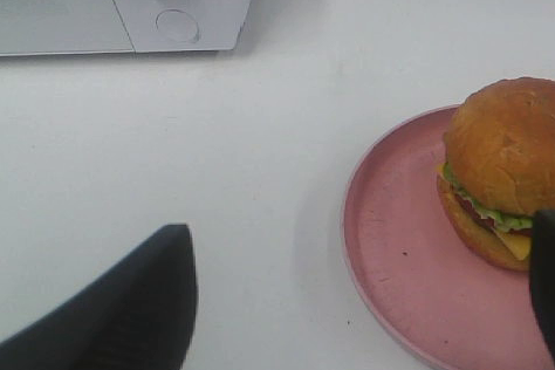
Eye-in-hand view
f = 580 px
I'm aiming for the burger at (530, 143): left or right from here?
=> right
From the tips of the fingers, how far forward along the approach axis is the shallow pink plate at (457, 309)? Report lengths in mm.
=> 200
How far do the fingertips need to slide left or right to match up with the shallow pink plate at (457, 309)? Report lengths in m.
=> right: 0.069
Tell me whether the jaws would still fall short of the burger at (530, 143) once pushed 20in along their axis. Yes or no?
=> No.
